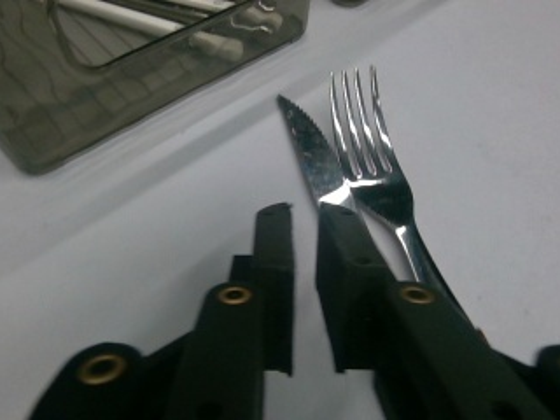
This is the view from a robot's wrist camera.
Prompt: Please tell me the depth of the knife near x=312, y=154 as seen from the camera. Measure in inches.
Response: 6.2in.

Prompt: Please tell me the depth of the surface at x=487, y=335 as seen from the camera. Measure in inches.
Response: 4.9in.

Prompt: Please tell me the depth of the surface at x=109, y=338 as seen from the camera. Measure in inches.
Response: 4.6in.

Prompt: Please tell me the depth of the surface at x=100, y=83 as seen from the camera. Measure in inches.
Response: 5.3in.

